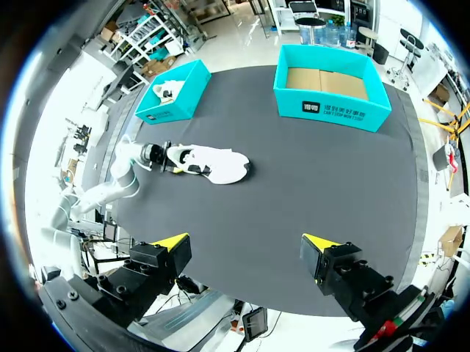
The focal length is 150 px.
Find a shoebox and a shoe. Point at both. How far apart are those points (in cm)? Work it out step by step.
Shoebox: at (328, 84), depth ~ 47.2 cm
Shoe: at (224, 166), depth ~ 46.8 cm
Offset across the image ~ 52.9 cm
Depth offset = 47.2 - 46.8 = 0.4 cm
Distance = sqrt(offset across the image**2 + depth offset**2) = sqrt(52.9**2 + 0.4**2) = 52.9 cm
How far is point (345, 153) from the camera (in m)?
0.415
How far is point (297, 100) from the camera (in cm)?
40.3
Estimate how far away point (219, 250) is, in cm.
47.4
